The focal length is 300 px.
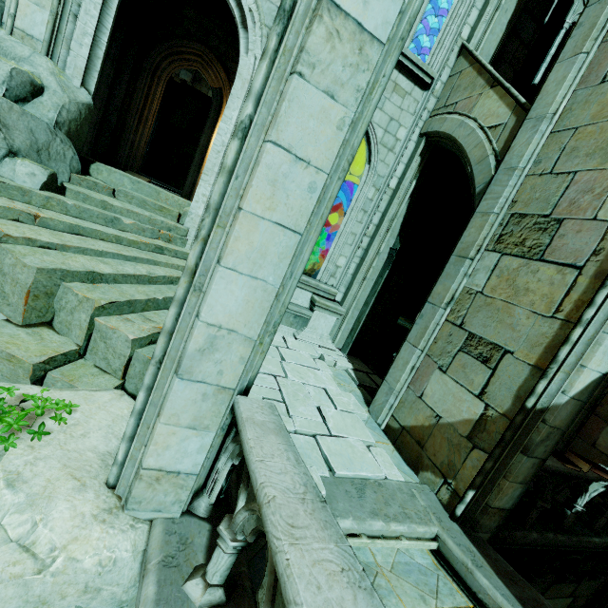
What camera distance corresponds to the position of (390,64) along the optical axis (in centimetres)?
209

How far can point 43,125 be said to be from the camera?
5.43 meters

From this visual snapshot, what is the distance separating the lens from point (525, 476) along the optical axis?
3922mm

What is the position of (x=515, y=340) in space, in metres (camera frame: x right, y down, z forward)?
(2.94, 0.51, 4.22)

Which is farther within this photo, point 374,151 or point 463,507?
point 374,151

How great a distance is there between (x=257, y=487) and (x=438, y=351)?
4537 mm

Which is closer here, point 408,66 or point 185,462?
point 185,462

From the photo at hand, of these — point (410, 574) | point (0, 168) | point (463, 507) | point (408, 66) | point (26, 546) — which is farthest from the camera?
point (408, 66)

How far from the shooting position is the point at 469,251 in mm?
5324

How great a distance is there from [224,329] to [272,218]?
853mm

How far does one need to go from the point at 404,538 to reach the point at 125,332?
4.38 meters

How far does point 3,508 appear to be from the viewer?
7.04 ft

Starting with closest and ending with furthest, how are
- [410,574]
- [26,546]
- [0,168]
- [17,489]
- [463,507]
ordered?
[26,546] < [17,489] < [410,574] < [463,507] < [0,168]

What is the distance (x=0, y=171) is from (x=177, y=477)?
6078mm

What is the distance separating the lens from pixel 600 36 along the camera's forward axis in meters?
4.49

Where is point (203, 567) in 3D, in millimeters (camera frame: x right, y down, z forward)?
(-726, 1909, 2201)

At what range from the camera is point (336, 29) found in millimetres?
1795

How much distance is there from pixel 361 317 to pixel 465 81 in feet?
20.7

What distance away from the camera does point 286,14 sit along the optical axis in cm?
185

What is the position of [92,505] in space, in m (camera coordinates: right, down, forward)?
(-1.63, 1.55, 2.34)

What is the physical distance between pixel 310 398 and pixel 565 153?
5514 mm

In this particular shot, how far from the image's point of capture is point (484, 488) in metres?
4.02

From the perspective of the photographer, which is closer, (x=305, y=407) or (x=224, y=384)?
(x=224, y=384)
